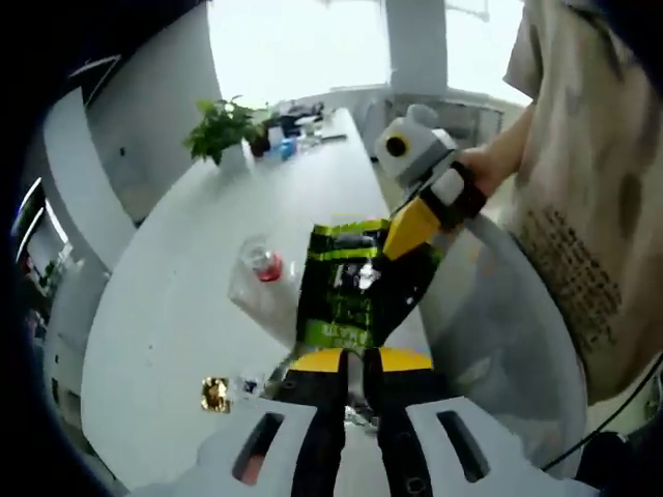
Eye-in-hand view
Measured from the camera, the closer of the spot at (394, 125) and the spot at (390, 113) is the spot at (394, 125).
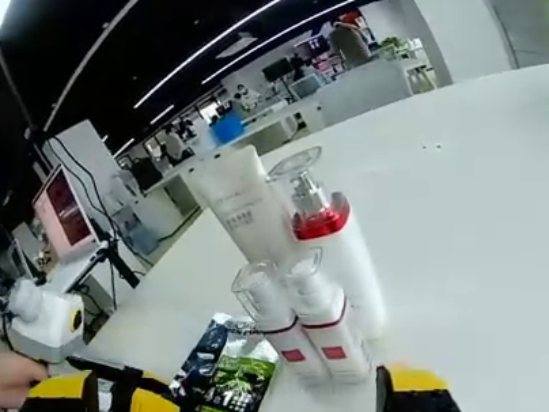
Measured from the camera, the closer of the spot at (76, 127) and the spot at (271, 157) is the spot at (271, 157).
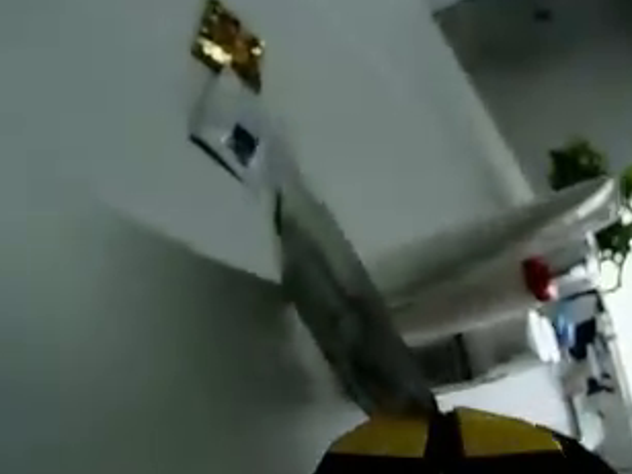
Measured from the camera, the closer of the spot at (511, 187) and the spot at (550, 255) is the spot at (550, 255).
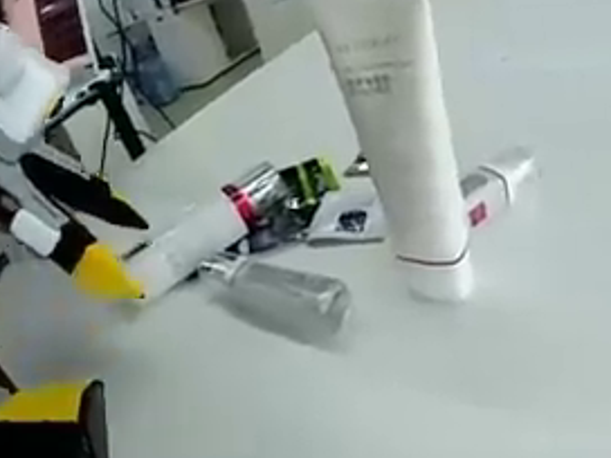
Measured from the camera, the closer of the spot at (153, 340) and the spot at (30, 212) is the spot at (30, 212).
